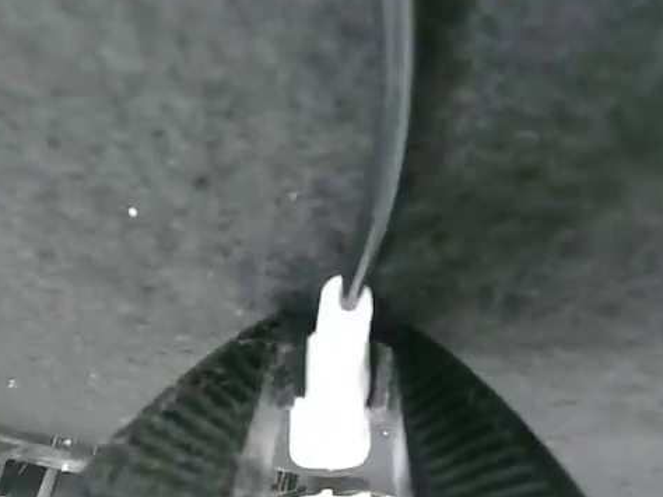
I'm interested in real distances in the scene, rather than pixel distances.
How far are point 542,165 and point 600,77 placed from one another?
0.048 ft

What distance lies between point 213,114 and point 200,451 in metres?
0.049

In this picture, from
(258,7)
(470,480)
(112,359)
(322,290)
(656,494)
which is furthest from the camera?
(656,494)

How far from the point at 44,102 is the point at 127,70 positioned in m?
0.015

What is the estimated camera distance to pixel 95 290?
0.418 feet

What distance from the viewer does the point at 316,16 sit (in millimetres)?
64

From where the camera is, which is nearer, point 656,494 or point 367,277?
point 367,277

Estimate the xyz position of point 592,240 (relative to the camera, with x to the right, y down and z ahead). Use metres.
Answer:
(0.036, -0.001, 0.087)

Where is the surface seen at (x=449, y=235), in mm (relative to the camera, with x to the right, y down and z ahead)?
(17, -2, 92)

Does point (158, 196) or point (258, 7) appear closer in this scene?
point (258, 7)

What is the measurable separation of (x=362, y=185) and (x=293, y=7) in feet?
0.094

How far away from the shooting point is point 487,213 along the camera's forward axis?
0.086 meters

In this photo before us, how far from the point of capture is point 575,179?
7.7 cm

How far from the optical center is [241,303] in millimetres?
123

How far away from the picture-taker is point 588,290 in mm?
99

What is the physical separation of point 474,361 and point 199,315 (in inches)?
2.26

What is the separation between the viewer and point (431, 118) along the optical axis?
0.073 m

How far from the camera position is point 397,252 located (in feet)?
0.325

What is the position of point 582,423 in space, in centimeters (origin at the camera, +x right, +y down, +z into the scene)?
(6.0, 4.2, 15.0)

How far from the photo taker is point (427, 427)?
9.9cm

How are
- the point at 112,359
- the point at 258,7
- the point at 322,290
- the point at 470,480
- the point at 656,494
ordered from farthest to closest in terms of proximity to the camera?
1. the point at 656,494
2. the point at 112,359
3. the point at 322,290
4. the point at 470,480
5. the point at 258,7

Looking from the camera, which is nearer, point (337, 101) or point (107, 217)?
point (337, 101)

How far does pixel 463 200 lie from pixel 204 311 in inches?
2.55
